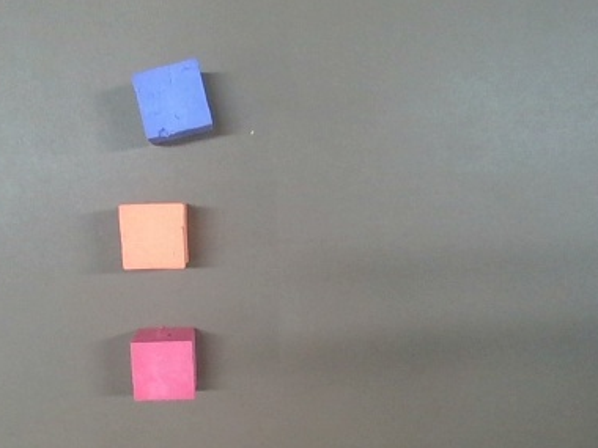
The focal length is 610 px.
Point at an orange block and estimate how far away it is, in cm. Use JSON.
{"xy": [151, 228], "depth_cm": 56.3}
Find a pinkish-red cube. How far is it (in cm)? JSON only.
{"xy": [162, 352], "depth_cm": 58.9}
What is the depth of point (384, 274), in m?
0.631
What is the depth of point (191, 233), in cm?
62.5
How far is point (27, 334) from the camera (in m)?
0.645
